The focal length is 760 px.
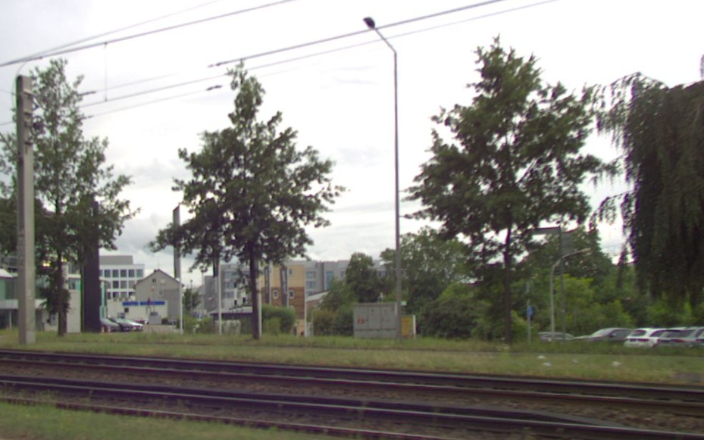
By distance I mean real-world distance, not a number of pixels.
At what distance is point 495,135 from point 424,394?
17.0m

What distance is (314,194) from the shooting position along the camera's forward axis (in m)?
31.3

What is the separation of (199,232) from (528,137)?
1241 centimetres

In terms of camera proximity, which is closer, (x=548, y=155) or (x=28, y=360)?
(x=28, y=360)

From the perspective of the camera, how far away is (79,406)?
1029cm

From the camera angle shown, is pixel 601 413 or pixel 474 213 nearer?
pixel 601 413

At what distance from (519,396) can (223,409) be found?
4225 millimetres

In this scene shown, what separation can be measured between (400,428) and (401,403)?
3.66 ft

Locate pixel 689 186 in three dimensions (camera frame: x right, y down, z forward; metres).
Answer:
(10.01, -0.86, 25.57)

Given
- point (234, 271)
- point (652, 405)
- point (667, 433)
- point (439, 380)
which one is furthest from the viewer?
point (234, 271)

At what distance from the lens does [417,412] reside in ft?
34.6

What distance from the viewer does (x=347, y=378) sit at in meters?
13.9

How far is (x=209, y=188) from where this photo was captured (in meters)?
30.5

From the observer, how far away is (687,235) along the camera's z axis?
88.4 feet

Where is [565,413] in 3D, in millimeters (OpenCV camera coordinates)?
(2685, 2431, 10193)

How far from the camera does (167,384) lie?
42.1ft

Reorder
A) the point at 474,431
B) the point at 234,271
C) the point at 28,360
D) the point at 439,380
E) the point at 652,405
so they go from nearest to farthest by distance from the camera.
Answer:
the point at 474,431 → the point at 652,405 → the point at 439,380 → the point at 28,360 → the point at 234,271

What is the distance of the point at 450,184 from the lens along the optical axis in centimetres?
2527

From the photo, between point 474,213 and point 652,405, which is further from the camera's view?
point 474,213

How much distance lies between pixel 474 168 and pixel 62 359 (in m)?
15.5

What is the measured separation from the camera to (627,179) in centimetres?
2969

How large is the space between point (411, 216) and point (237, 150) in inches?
305

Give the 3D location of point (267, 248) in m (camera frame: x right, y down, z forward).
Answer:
(-3.67, 1.17, 32.39)
